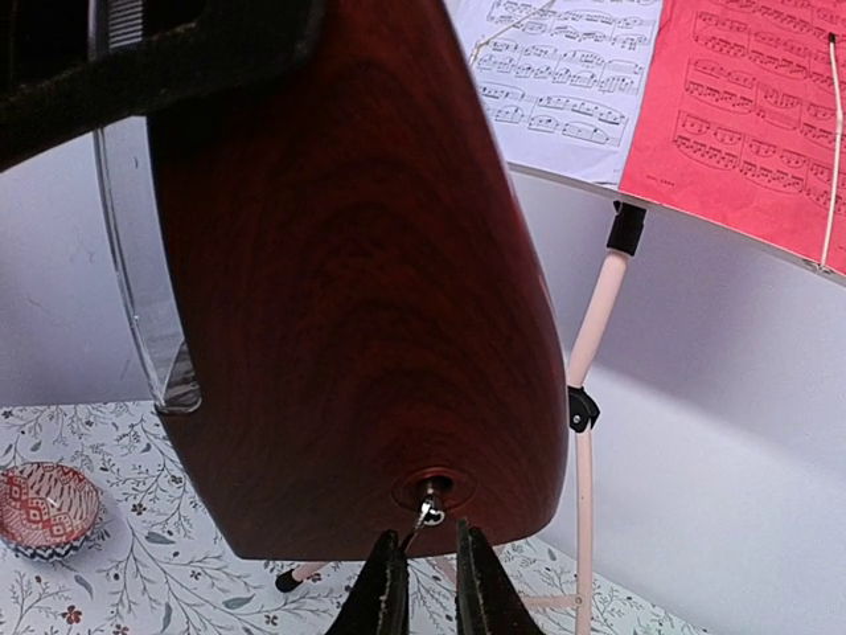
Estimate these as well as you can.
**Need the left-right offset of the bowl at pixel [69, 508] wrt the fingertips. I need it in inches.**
13.4 inches to the left

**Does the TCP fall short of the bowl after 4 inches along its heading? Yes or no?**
yes

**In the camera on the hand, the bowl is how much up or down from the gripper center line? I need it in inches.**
8.4 inches down

